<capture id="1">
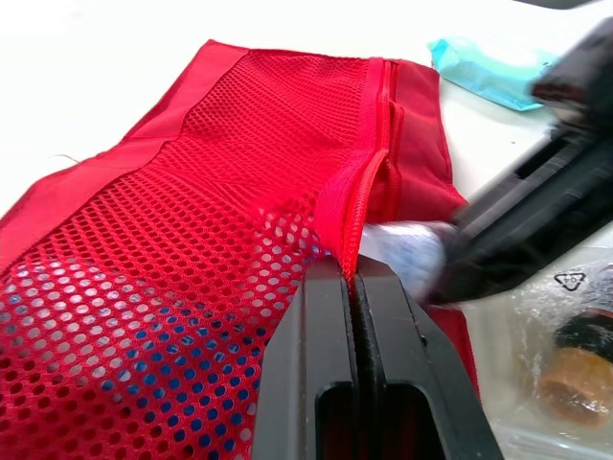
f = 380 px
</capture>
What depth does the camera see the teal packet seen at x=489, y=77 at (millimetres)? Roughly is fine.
261 mm
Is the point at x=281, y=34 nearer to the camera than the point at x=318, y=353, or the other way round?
the point at x=318, y=353
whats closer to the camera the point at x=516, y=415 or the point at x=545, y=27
the point at x=516, y=415
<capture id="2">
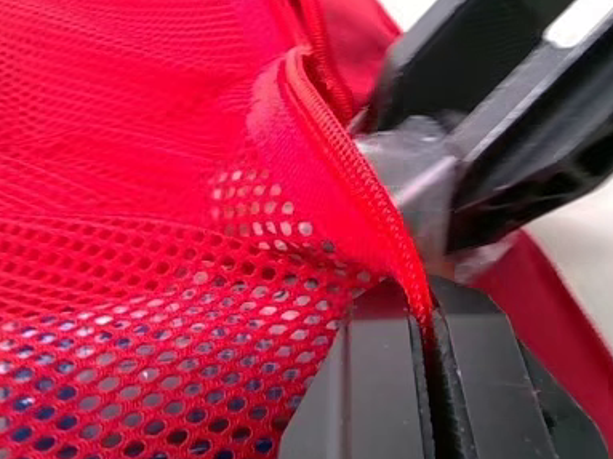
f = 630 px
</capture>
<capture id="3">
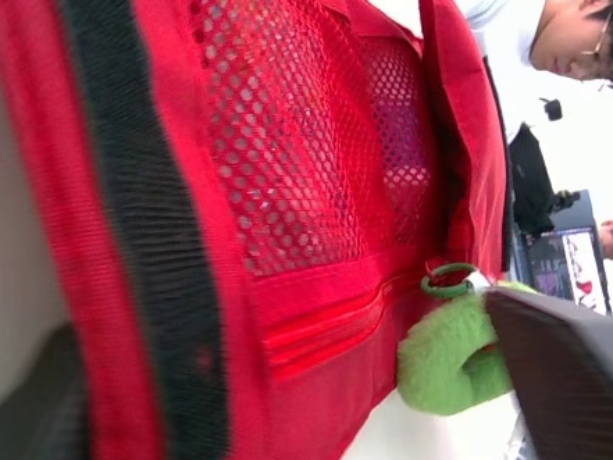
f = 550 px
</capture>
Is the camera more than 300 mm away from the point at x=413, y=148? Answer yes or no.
no
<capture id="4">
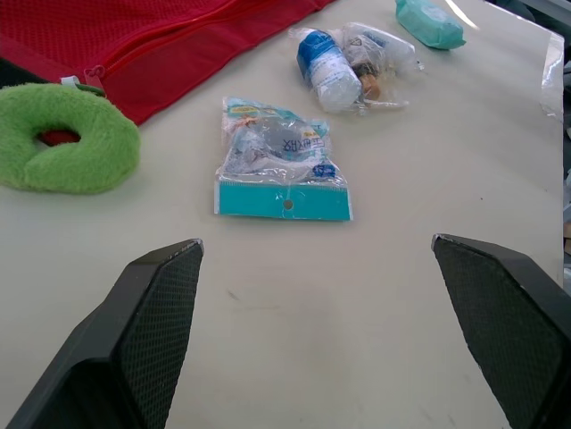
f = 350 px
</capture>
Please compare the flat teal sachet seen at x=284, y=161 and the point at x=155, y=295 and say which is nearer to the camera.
the point at x=155, y=295
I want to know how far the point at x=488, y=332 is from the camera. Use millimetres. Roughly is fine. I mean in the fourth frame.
75 mm
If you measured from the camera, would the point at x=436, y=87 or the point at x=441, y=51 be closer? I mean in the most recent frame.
the point at x=436, y=87
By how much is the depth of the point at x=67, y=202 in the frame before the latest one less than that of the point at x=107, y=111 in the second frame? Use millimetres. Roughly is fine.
95 mm
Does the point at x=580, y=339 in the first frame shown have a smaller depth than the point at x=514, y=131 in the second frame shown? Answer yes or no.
no
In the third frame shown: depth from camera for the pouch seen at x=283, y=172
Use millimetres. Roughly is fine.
135 mm
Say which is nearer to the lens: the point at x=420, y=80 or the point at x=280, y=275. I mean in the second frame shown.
the point at x=280, y=275
